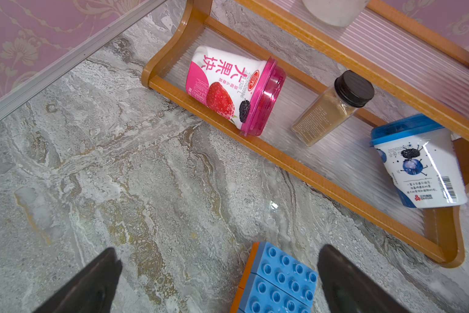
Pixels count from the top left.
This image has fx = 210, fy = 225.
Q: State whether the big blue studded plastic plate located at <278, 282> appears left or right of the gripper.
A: right
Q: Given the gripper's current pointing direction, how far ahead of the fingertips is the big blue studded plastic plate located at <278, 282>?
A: about 5.9 centimetres
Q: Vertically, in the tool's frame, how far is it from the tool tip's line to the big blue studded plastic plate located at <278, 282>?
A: down: 12.2 centimetres
